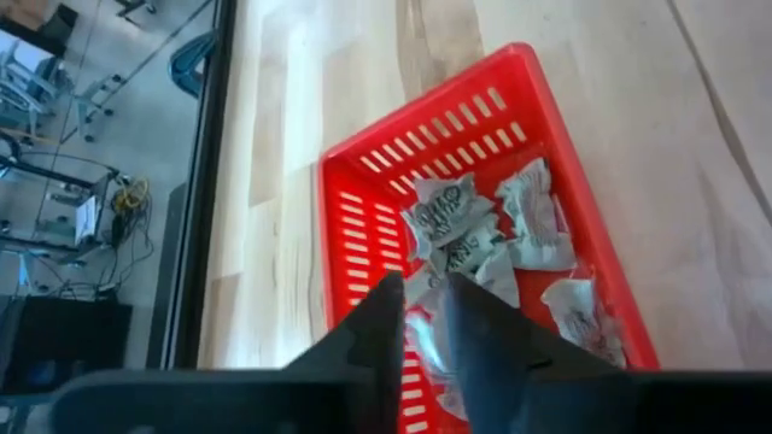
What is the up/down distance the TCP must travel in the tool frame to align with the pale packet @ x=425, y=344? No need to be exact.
down 49 mm

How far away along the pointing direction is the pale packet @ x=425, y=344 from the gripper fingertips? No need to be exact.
~40 mm

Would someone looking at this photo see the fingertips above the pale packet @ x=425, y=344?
yes

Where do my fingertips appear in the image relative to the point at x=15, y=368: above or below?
above

